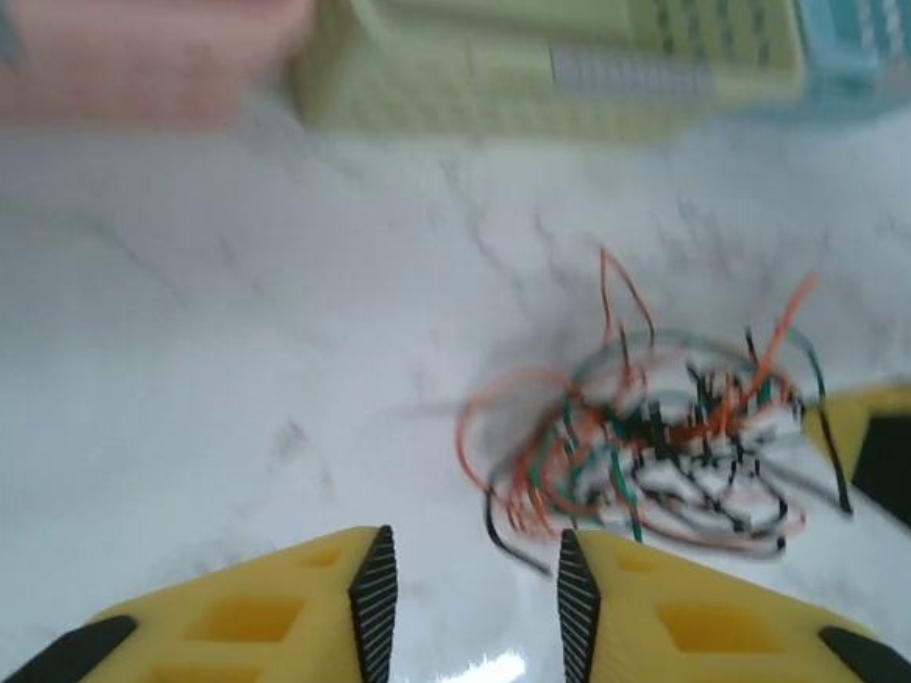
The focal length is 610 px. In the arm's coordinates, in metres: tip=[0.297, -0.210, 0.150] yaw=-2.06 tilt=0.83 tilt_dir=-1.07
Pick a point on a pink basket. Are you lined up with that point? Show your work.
Pink basket: at (148, 61)
Where the gripper would land if lowered straight down: (276, 504)
Gap right in the picture: about -0.053 m
Gap up in the picture: about 0.118 m
Picture right, in the arm's axes = (cos(yaw), sin(yaw)) = (cos(-2.06), sin(-2.06)) = (-0.470, -0.883)
Picture up, in the arm's axes = (-sin(yaw), cos(yaw)) = (0.883, -0.470)
Move = gap right * picture right + gap up * picture up = -0.053 * (-0.470, -0.883) + 0.118 * (0.883, -0.470) = (0.129, -0.009) m
New position = tip + move = (0.297, -0.210) + (0.129, -0.009) = (0.426, -0.219) m
Distance to move = sqrt(0.129^2 + (-0.009)^2) = 0.129 m
Lined up (within 0.02 m)? 0.129 >= 0.02, so no
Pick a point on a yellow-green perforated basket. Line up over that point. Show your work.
Yellow-green perforated basket: at (612, 69)
Where the gripper would land if lowered straight down: (276, 504)
Gap right in the picture: about 0.081 m
Gap up in the picture: about 0.147 m
Picture right, in the arm's axes = (cos(yaw), sin(yaw)) = (cos(-2.06), sin(-2.06)) = (-0.470, -0.883)
Picture up, in the arm's axes = (-sin(yaw), cos(yaw)) = (0.883, -0.470)
Move = gap right * picture right + gap up * picture up = 0.081 * (-0.470, -0.883) + 0.147 * (0.883, -0.470) = (0.092, -0.141) m
New position = tip + move = (0.297, -0.210) + (0.092, -0.141) = (0.389, -0.351) m
Distance to move = sqrt(0.092^2 + (-0.141)^2) = 0.168 m
Lined up before the move (within 0.02 m)? 0.168 >= 0.02, so no
